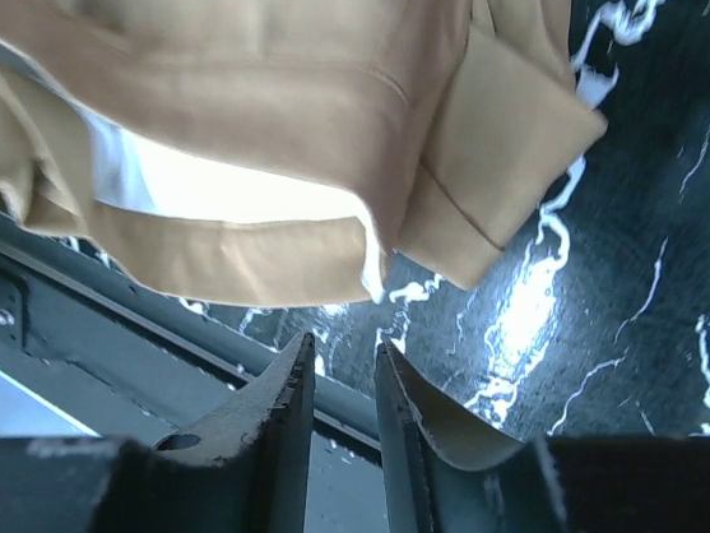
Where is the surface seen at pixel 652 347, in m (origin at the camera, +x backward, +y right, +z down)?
(-0.239, 0.143, 0.039)

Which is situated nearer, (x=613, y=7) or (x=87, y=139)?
(x=613, y=7)

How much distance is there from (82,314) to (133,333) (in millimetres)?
57

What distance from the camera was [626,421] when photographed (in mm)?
252

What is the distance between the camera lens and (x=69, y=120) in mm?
236

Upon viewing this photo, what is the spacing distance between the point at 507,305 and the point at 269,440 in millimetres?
209

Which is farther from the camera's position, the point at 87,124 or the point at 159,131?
the point at 87,124

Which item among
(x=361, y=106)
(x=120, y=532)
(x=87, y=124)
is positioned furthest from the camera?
(x=87, y=124)

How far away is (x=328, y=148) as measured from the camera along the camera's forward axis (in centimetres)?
15.2

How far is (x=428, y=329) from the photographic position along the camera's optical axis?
28.4 centimetres

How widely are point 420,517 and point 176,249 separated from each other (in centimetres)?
24.4

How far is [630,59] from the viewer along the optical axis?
8.46 inches

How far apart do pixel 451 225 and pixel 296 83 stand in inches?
3.58

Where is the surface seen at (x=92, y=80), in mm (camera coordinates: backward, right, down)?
(-190, -101, -71)

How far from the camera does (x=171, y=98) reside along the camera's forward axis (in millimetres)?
188

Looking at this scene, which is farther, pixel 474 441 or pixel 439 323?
pixel 439 323

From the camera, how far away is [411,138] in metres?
0.19

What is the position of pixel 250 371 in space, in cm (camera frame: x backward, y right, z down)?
(-36.0, -7.6, 7.7)

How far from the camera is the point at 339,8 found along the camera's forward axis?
16.5 cm

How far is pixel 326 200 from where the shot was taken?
219 millimetres

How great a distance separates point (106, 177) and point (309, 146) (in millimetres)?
169

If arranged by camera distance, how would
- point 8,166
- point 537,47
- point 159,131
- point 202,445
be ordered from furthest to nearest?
point 8,166 → point 537,47 → point 159,131 → point 202,445

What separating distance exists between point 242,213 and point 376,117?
11.1cm
